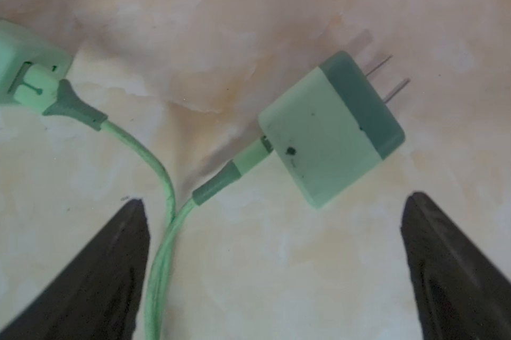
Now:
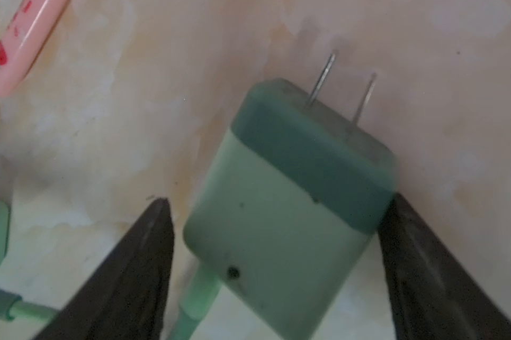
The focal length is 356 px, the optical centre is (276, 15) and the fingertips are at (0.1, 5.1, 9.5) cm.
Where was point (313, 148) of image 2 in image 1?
[369, 97]
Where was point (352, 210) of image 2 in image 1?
[380, 142]
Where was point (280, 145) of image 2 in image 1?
[348, 87]
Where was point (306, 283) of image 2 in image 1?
[337, 172]
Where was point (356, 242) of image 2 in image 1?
[375, 161]
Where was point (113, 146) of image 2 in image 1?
[183, 47]
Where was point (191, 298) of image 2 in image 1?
[244, 160]
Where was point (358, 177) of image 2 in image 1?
[390, 127]
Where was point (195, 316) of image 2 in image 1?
[241, 172]
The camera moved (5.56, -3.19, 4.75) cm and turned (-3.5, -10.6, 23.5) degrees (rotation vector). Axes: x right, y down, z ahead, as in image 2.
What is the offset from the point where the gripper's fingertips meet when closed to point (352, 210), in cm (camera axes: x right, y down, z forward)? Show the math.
In image 1: (380, 142)
Lens distortion: small
Without the rotation = (380, 142) rotated by (3.5, 10.6, -23.5) degrees = (494, 59)
Shift in y = 59 - 210 = -151 px
Pixels from centre = 59 - 15 = 44 px
Depth = (focal length × move down - pixels from centre × move ahead) / shift = (356 × (-3.19) - 44 × 4.75) / (-151) = (-1135.64 - 209) / (-151) = -1344.64 / (-151) = 8.9 cm
Right of the camera ≈ 1.9 cm
Down from the camera ≈ 4.6 cm
Offset = (right, down, depth) - fingertips = (1.9, 4.6, 8.9) - (0.1, 5.1, 9.5) = (1.8, -0.5, -0.6) cm
Between the fingers? yes
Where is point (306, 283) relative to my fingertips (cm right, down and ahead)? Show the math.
In image 1: (337, 172)
Lens distortion: small
Without the rotation = (337, 172) rotated by (3.5, 10.6, -23.5) degrees = (461, 104)
Shift in y = 104 - 283 = -179 px
Pixels from centre = 104 - 15 = 89 px
Depth = (focal length × move down - pixels from centre × move ahead) / shift = (356 × (-3.19) - 89 × 4.75) / (-179) = (-1135.64 - 422.75) / (-179) = -1558.39 / (-179) = 8.7 cm
Right of the camera ≈ 0.7 cm
Down from the camera ≈ 6.1 cm
Offset = (right, down, depth) - fingertips = (0.7, 6.1, 8.7) - (0.1, 5.1, 9.5) = (0.6, 1.0, -0.8) cm
Between the fingers? yes
